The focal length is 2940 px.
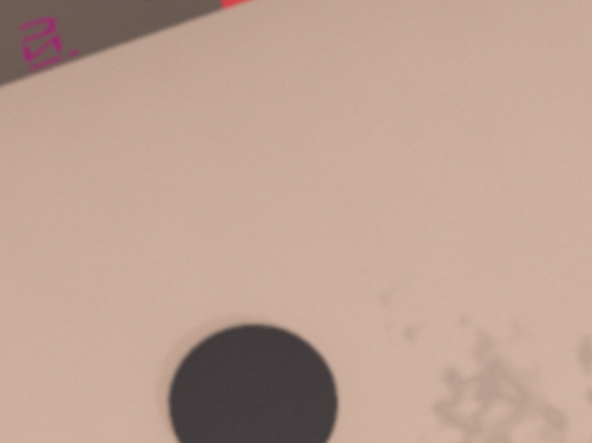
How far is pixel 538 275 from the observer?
0.447m

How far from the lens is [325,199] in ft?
1.491

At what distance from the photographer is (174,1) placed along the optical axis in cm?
46.2

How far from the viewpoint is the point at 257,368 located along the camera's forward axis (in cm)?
44.0

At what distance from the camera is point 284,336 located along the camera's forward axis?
442 millimetres

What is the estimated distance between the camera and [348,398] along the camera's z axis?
43.9cm
